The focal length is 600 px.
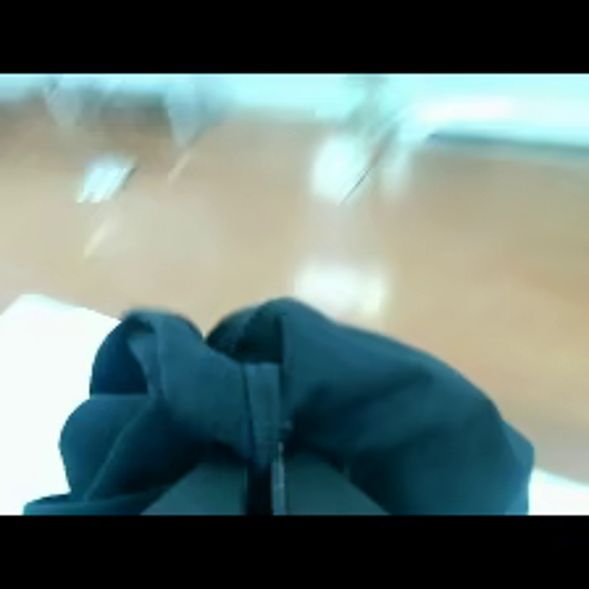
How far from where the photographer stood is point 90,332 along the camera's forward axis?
0.926m

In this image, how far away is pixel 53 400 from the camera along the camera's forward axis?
845mm

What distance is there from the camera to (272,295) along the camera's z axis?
3.071 feet

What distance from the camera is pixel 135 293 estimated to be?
3.200ft

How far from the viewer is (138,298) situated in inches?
38.07
